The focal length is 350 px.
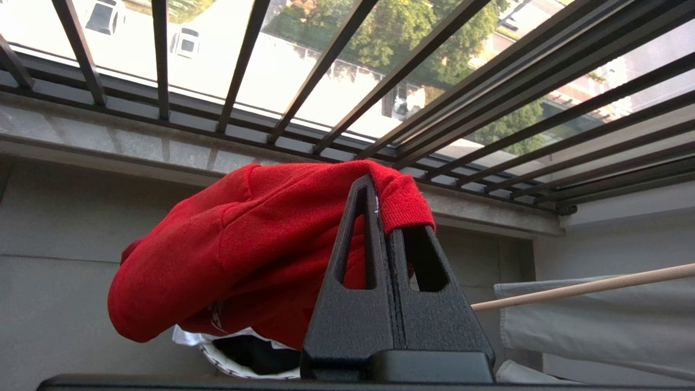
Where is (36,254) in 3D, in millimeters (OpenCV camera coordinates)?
(-863, 144, 970)

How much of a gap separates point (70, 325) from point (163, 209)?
39.7 cm

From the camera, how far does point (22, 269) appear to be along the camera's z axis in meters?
0.949

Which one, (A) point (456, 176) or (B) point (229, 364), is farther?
(A) point (456, 176)

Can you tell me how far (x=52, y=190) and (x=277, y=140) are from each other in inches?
26.62

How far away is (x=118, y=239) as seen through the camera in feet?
3.495

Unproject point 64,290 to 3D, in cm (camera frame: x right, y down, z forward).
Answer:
(-79.4, 24.6, 98.0)

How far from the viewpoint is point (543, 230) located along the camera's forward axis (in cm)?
147.7

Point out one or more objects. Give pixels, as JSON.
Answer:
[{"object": "red garment", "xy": [244, 244]}]

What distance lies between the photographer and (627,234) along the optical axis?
4.236 feet

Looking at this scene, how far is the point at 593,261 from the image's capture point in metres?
1.402

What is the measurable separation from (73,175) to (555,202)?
1763 millimetres

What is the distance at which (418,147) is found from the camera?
41.88 inches

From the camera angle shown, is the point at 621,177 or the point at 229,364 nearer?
the point at 229,364

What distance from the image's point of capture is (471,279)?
1.644m

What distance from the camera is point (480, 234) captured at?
1.724 m

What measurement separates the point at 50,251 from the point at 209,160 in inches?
20.58
